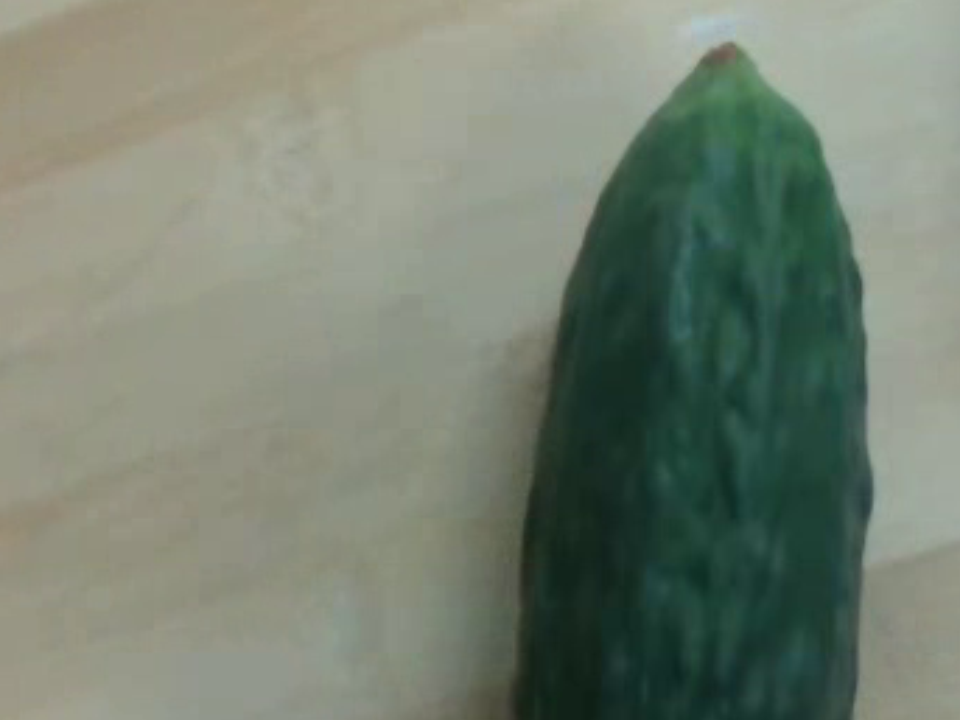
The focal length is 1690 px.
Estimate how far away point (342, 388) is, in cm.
24.4
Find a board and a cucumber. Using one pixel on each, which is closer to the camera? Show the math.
Board: pixel (43, 505), depth ≈ 25.0 cm
Cucumber: pixel (701, 617), depth ≈ 15.3 cm
Compare the depths: 15.3 < 25.0
Closer to the camera: cucumber
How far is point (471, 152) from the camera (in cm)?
24.3
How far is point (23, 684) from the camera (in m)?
0.248
